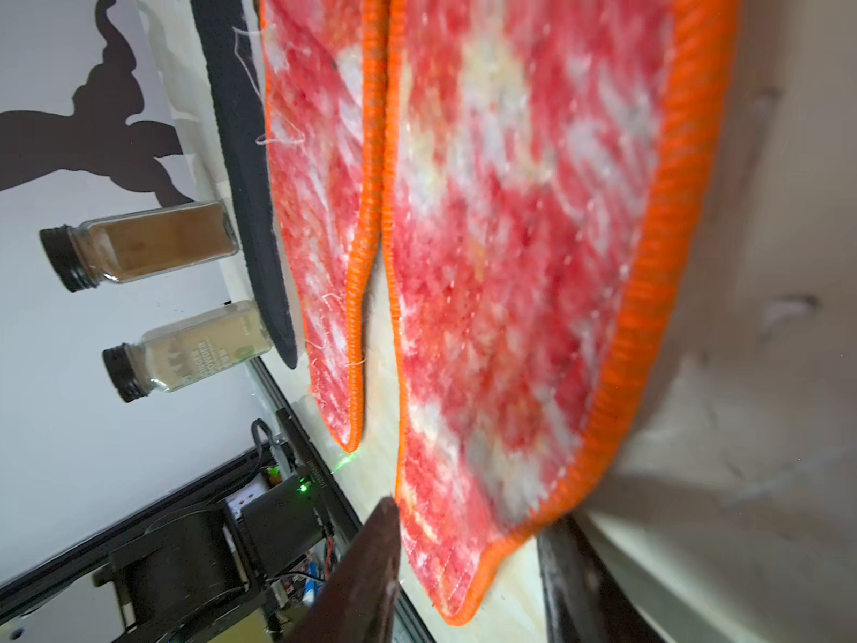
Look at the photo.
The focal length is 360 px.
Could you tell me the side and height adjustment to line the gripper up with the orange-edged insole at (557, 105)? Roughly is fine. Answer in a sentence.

Translate 1 cm to the right and 9 cm up.

